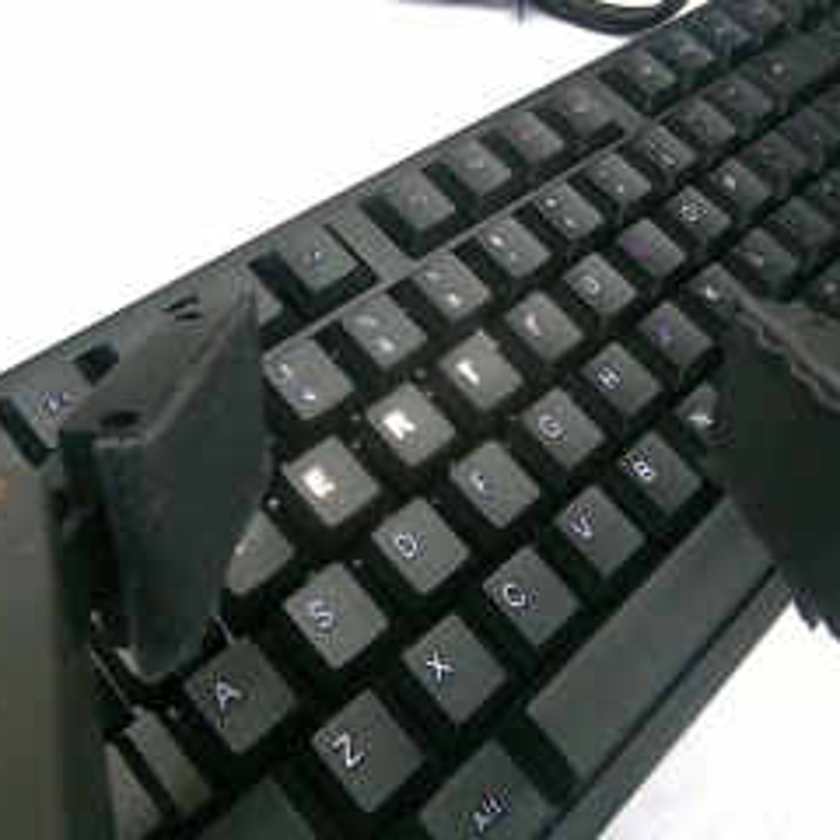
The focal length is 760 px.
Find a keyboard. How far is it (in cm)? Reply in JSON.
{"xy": [824, 155], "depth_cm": 20.5}
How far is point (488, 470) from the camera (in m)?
0.14
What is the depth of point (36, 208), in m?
0.18
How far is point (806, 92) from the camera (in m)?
0.22
